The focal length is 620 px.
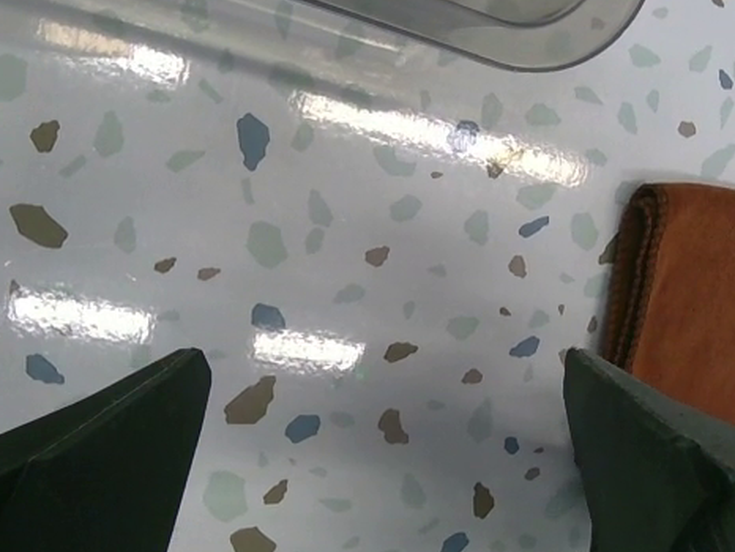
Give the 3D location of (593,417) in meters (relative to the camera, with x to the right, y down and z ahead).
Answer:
(0.046, 0.028, 0.121)

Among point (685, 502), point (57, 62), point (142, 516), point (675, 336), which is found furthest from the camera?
point (675, 336)

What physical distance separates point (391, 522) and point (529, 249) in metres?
0.143

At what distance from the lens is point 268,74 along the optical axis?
24.3 centimetres

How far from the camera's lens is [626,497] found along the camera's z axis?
0.339 ft

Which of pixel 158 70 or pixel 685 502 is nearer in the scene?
pixel 685 502

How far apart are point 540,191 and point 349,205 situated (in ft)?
0.291

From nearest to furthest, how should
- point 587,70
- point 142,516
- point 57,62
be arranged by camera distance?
point 142,516
point 57,62
point 587,70

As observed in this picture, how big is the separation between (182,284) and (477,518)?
179mm

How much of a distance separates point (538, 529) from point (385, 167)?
198 millimetres

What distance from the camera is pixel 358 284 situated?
0.874ft

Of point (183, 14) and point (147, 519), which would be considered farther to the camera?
point (183, 14)

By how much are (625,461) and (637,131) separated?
8.67 inches

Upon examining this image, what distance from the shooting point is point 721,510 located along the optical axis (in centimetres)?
7.2

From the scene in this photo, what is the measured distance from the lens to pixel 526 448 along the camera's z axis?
0.299 metres

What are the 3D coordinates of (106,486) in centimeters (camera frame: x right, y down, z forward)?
(-4.2, 3.4, 10.3)

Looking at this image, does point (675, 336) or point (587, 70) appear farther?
point (675, 336)

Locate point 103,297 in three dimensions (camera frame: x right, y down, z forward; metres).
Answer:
(-0.102, 0.008, 0.247)

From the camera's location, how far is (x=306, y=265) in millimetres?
260

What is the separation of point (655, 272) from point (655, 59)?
10.0cm

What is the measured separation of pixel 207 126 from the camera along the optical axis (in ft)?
0.795

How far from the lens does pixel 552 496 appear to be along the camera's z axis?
30.8 centimetres

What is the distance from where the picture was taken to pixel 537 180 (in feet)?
0.901
